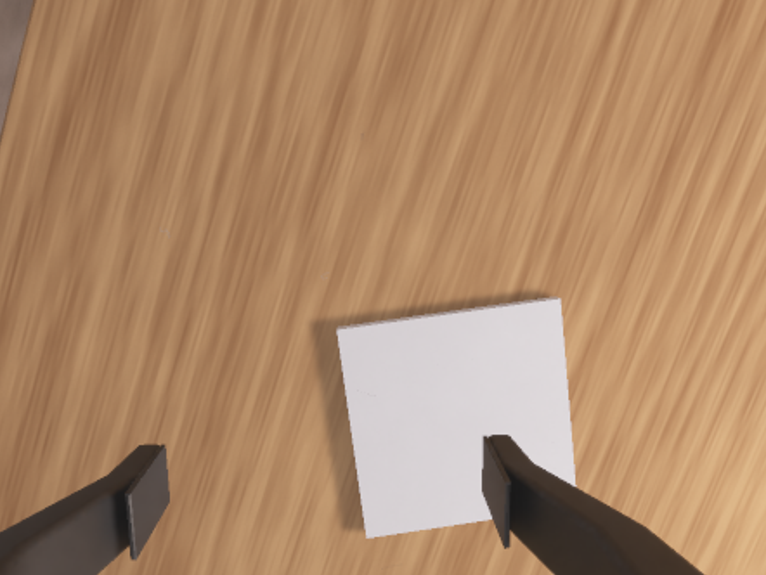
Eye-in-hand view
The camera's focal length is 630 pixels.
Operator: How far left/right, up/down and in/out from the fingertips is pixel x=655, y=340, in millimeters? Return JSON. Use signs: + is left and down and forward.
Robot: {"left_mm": -139, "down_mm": -5, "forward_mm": 109}
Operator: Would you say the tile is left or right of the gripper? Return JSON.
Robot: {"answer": "right"}
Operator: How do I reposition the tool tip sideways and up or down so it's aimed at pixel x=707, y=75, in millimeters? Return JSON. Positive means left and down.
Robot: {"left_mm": -152, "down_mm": -116}
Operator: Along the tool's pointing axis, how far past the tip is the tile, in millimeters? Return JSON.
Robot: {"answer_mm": 100}
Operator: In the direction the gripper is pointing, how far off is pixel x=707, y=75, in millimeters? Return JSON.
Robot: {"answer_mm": 112}
